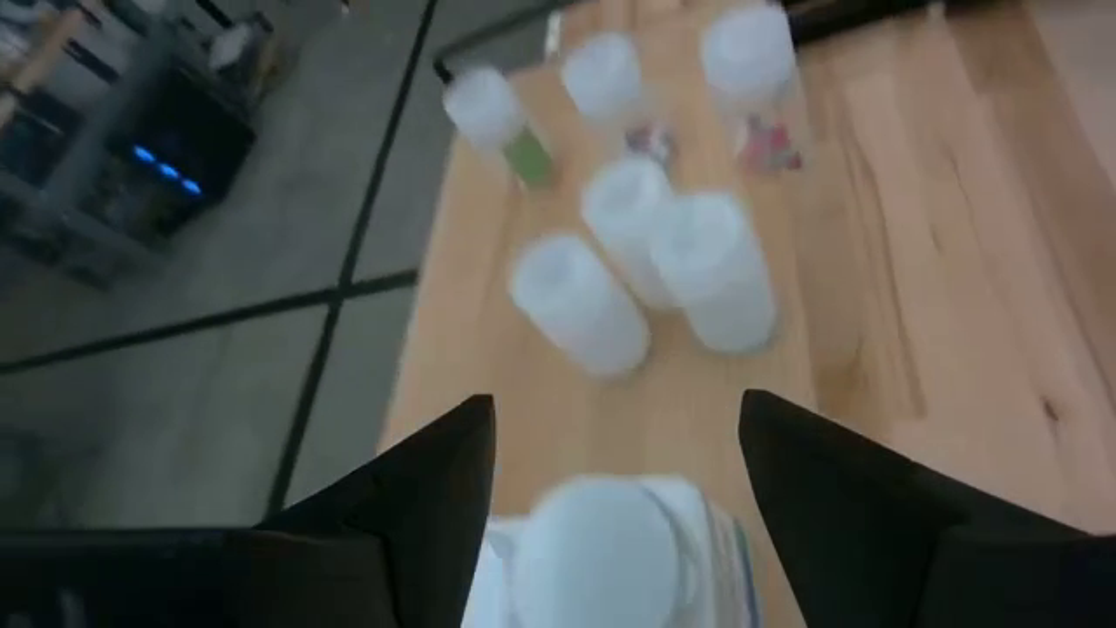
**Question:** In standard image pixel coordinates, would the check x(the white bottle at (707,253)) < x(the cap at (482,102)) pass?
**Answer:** no

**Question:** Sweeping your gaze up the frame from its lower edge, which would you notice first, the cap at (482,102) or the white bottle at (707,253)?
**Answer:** the white bottle

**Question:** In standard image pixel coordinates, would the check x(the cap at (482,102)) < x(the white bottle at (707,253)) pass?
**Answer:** yes

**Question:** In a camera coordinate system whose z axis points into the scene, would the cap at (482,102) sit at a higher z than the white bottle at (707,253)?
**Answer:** yes

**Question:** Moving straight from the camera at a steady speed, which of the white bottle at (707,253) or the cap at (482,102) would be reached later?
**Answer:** the cap

